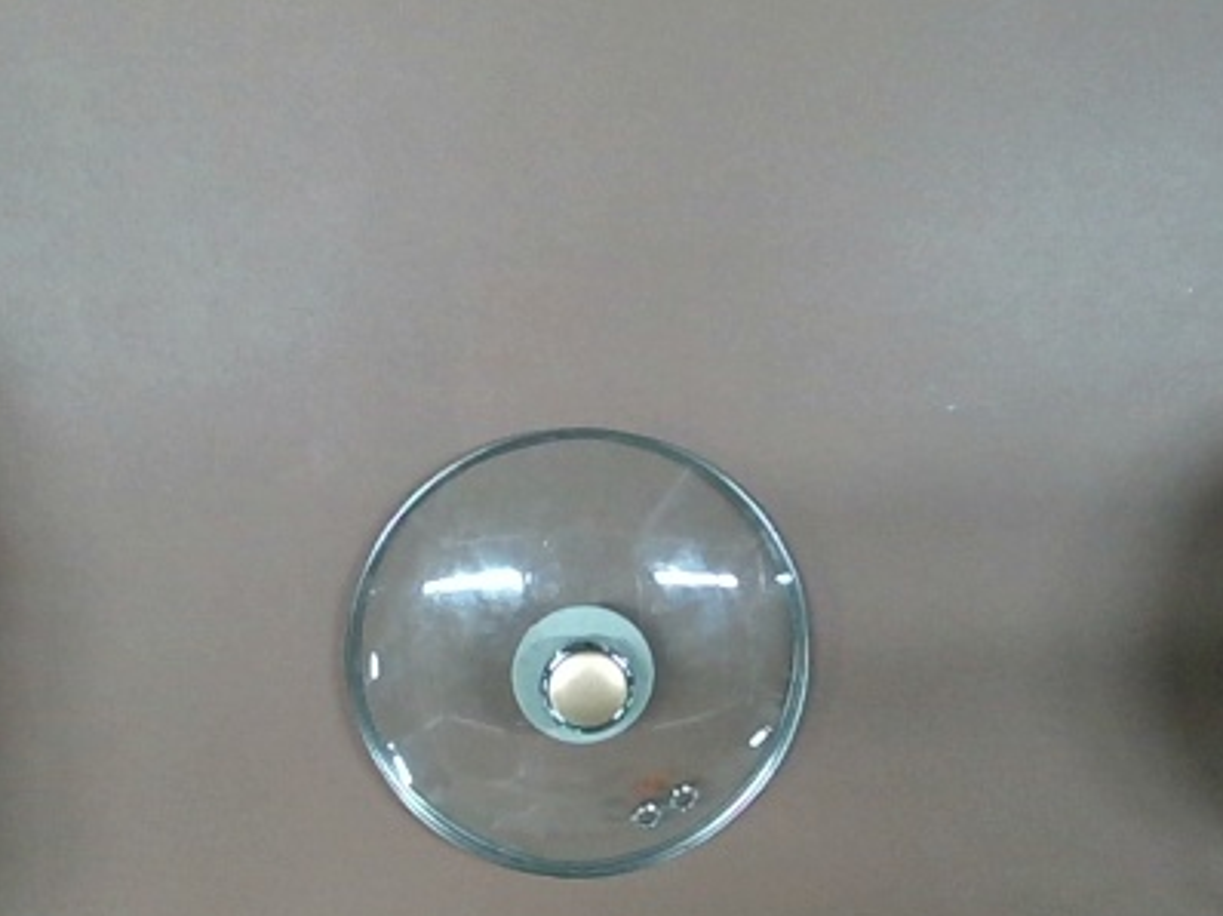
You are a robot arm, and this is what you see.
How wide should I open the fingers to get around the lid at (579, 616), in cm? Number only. 24.1
